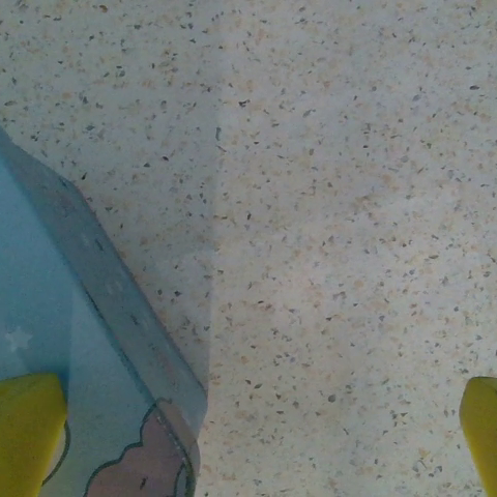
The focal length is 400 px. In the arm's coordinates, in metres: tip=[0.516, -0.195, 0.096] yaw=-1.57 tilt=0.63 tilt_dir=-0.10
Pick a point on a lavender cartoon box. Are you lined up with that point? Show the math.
Lavender cartoon box: pixel (31, 292)
Where the gripper would land, going straight down: (249, 357)
Gap right in the image ≈ -0.055 m
Gap up in the image ≈ 0.024 m
Image right, in the arm's axes = (cos(yaw), sin(yaw)) = (cos(-1.57), sin(-1.57)) = (0.001, -1.000)
Image up, in the arm's axes = (-sin(yaw), cos(yaw)) = (1.000, 0.001)
Move = gap right · image right + gap up · image up = -0.055 · (0.001, -1.000) + 0.024 · (1.000, 0.001) = (0.024, 0.055) m
New position = tip + move = (0.516, -0.195) + (0.024, 0.055) = (0.540, -0.140) m
Distance to move = √(0.024² + 0.055²) = 0.060 m
Lined up (within 0.02 m)? 0.060 ≥ 0.02, so no
